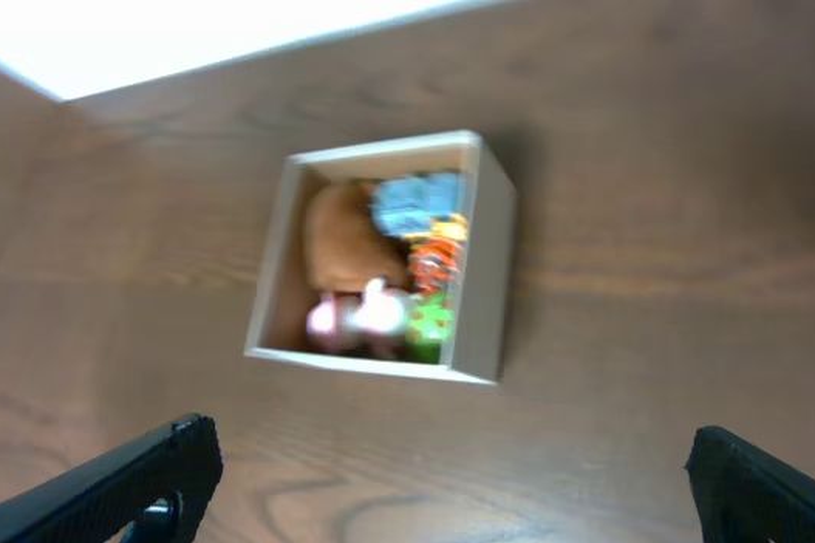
Input: How far do the arm's fingertips sit from the brown plush toy at (353, 256)?
A. 77 millimeters
B. 362 millimeters
C. 166 millimeters
Output: B
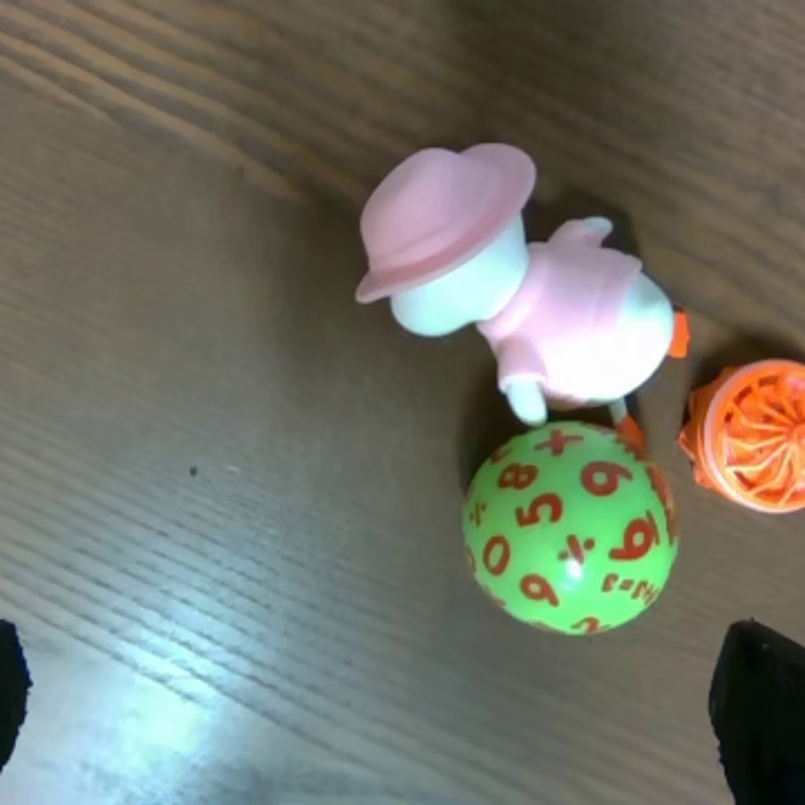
Input: How far do the arm's fingertips sit from the orange toy at (765, 437)?
A. 97 millimeters
B. 205 millimeters
C. 46 millimeters
D. 432 millimeters
Output: B
